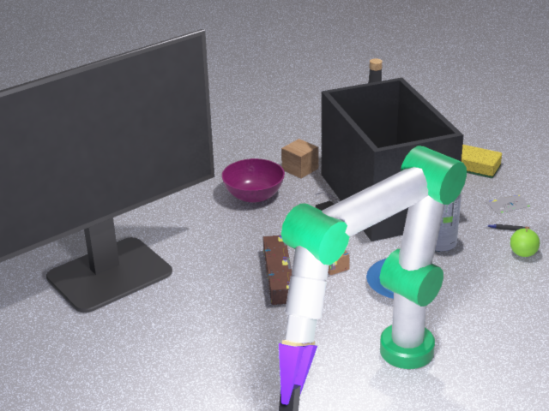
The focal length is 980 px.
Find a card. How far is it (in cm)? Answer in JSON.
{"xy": [508, 204], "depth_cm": 219.9}
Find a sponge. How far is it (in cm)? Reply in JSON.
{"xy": [481, 161], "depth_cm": 229.2}
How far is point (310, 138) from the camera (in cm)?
248.2
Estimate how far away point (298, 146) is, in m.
2.318
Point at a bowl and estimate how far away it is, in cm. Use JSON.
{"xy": [253, 179], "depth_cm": 229.1}
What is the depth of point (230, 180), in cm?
226.3
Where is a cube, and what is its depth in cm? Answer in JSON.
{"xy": [299, 158], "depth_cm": 228.6}
